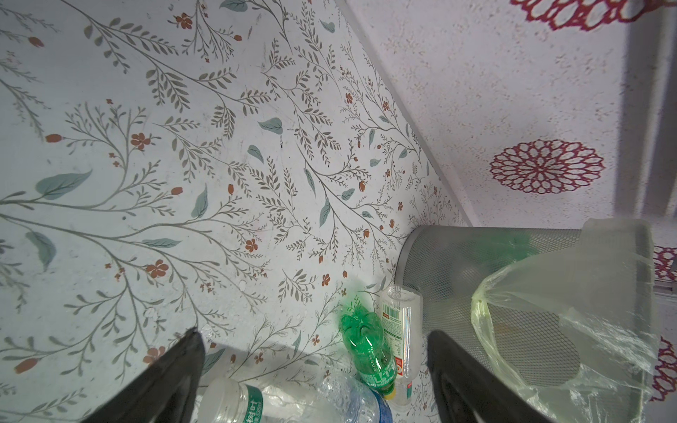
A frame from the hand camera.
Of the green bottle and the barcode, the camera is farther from the barcode.
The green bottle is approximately 2.1 inches in width.
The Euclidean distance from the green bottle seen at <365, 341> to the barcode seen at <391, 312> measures 3.1 inches.
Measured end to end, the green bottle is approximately 6.1 inches.
